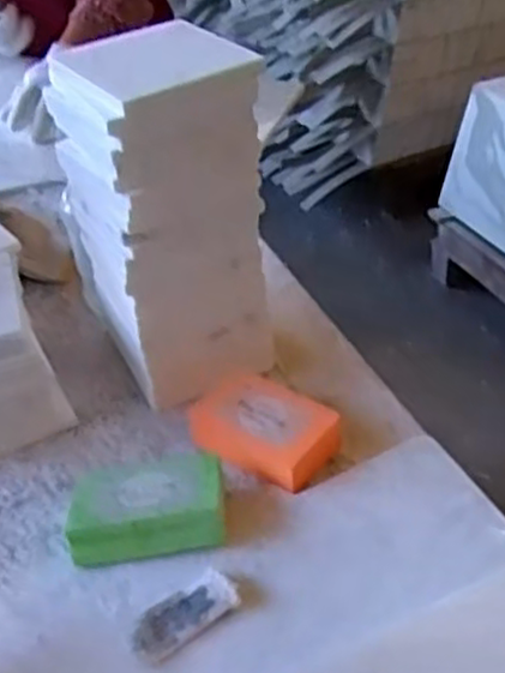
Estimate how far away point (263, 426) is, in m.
0.57
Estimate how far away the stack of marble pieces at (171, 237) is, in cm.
60.9
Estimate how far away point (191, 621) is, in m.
0.48
